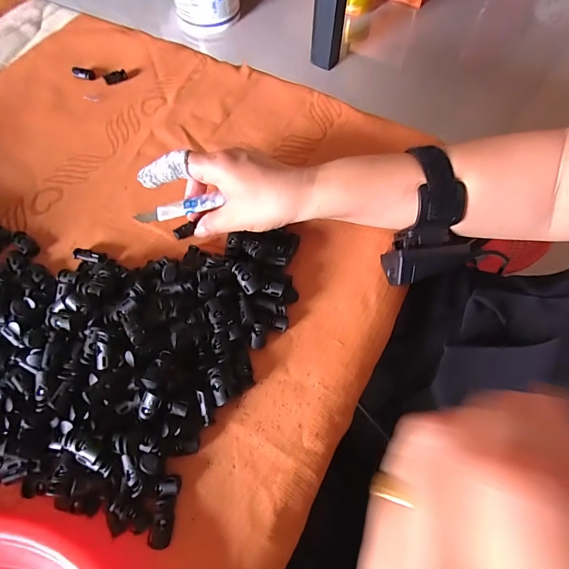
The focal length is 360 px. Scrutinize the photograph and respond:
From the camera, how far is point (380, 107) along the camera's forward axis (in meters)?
1.77

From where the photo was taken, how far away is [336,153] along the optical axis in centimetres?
38.9

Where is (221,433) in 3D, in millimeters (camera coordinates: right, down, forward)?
(-46, 109, 263)

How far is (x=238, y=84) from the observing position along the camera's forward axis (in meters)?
0.42

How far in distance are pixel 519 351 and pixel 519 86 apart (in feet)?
6.24

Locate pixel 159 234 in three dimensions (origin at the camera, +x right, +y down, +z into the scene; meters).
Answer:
(-0.119, -0.048, 0.342)

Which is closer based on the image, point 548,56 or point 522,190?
point 522,190

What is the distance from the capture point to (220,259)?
304 millimetres

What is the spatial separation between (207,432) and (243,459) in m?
0.03

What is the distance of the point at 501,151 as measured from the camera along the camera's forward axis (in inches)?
10.71

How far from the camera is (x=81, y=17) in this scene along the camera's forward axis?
1.601 feet

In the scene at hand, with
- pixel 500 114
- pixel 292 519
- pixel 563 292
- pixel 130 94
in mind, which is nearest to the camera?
pixel 292 519

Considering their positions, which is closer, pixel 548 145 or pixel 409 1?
pixel 548 145

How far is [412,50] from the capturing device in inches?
60.63

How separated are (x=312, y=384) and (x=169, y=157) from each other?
0.708ft

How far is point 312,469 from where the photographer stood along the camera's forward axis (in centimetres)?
25.8

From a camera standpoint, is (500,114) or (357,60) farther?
(500,114)

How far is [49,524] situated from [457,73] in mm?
2007

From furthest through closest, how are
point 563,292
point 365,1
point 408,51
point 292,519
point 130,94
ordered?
point 408,51
point 365,1
point 130,94
point 563,292
point 292,519

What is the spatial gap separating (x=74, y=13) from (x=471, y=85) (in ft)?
5.65

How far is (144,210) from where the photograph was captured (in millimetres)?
353

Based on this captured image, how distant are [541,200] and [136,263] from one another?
0.34 m

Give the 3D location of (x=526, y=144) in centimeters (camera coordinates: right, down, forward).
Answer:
(18.2, -10.6, 27.1)
